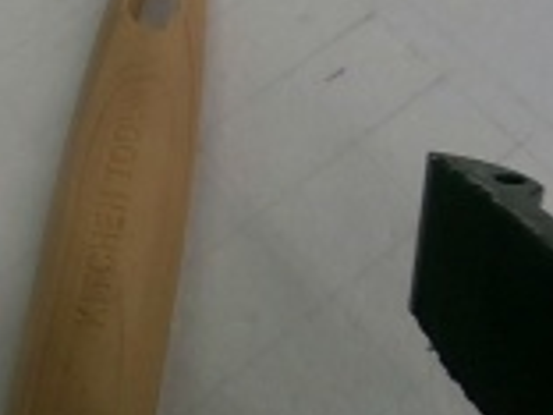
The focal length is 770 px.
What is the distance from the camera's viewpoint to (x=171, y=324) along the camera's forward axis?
0.438ft

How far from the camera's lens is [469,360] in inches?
3.77

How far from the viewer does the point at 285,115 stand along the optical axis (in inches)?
6.00

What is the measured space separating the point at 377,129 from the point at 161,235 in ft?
0.165

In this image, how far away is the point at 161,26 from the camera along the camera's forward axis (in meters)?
0.144

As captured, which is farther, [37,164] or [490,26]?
[490,26]

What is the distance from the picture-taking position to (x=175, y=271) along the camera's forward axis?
0.127 m

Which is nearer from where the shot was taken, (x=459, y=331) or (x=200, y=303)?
(x=459, y=331)

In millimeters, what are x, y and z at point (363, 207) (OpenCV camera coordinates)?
(15, 0, 147)

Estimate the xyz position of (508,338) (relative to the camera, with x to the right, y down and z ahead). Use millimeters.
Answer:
(24, 14, 88)

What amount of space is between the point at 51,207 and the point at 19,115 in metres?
0.028

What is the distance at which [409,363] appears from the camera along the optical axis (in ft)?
0.444

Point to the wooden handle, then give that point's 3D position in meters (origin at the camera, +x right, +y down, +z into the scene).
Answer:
[118, 250], at (-0.025, 0.007, 0.121)

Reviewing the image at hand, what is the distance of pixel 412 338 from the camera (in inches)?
5.40

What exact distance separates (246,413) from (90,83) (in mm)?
64

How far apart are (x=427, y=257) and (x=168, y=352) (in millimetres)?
49

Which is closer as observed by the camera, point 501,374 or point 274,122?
point 501,374

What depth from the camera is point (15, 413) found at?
0.354ft
